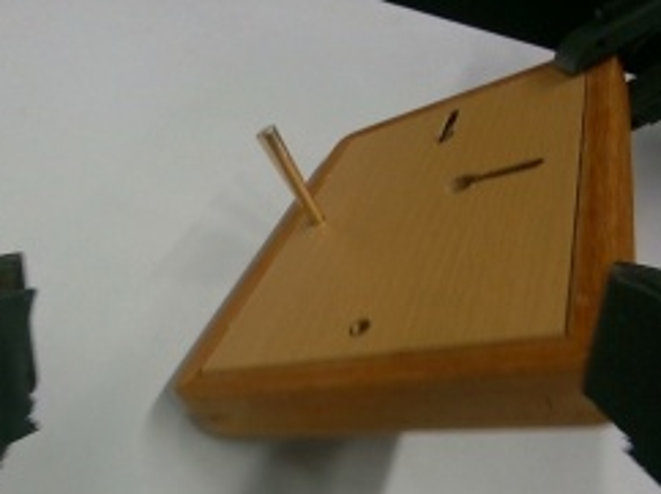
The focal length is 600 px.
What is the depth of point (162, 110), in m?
0.315
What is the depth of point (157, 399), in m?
0.195
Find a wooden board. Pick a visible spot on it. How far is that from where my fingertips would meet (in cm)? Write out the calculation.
Where the fingertips would meet: pixel (304, 301), depth ≈ 11.4 cm
Wooden board: pixel (405, 320), depth ≈ 15.1 cm
Ahead = object depth - fingertip depth = 15.1 - 11.4 = 3.7 cm
Right of the fingertips ≈ 2.9 cm
Down from the fingertips ≈ 0.7 cm
Distance = √(ahead² + right² + down²) = √(3.7² + 2.9² + 0.7²) = 4.8 cm
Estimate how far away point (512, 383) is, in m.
0.124
